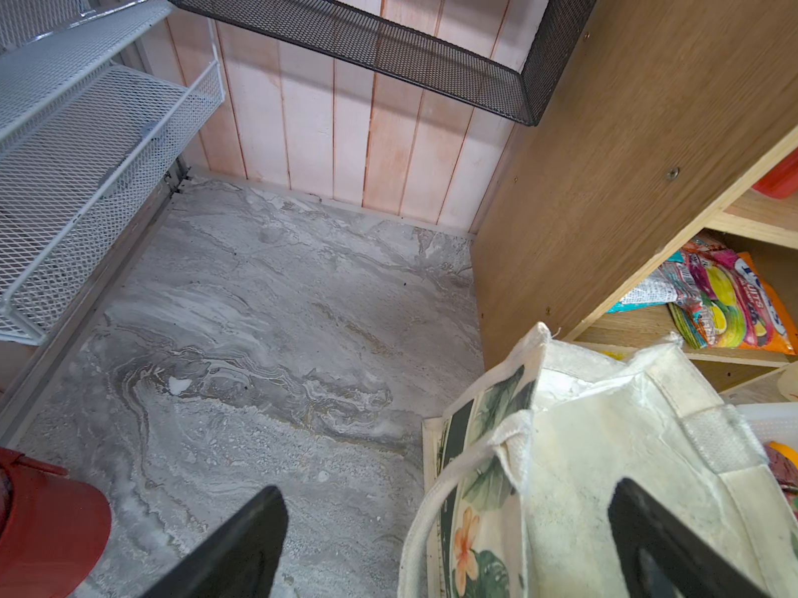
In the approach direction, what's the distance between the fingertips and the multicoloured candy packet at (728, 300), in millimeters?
about 265 millimeters
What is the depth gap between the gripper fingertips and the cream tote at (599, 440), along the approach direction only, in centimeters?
about 11.6 centimeters
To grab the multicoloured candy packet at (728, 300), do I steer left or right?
right
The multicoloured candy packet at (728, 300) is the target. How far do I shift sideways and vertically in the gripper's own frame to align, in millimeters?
right by 311 millimeters; down by 68 millimeters
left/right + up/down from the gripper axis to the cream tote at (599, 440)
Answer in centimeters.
right by 11.4 centimeters; down by 10.2 centimeters
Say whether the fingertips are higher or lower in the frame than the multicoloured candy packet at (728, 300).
lower
